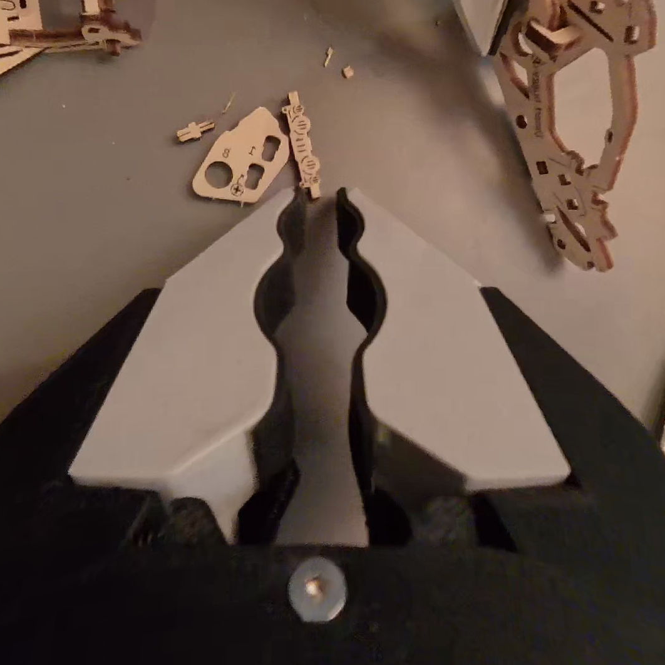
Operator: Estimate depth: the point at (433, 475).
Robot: 7.2 centimetres
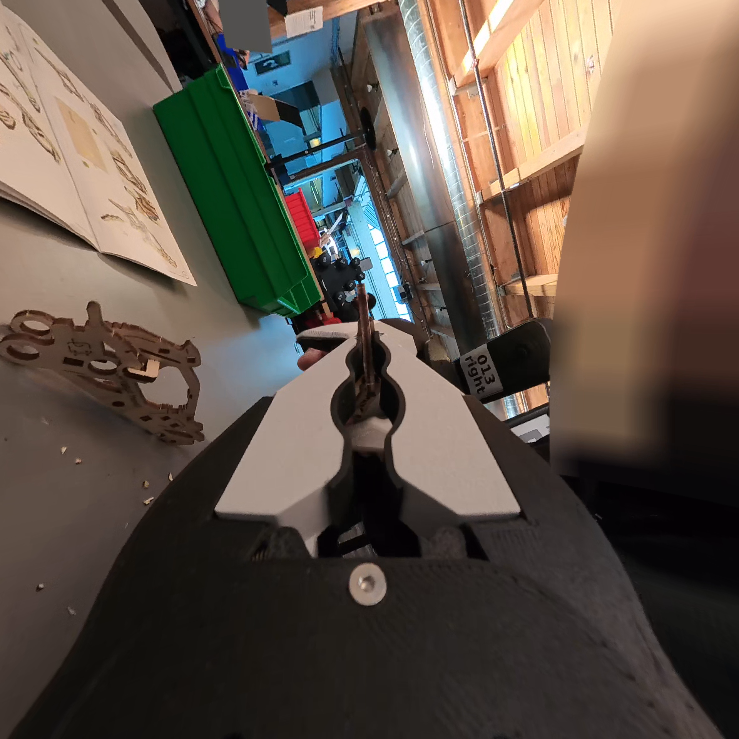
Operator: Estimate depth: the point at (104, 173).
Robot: 21.5 centimetres
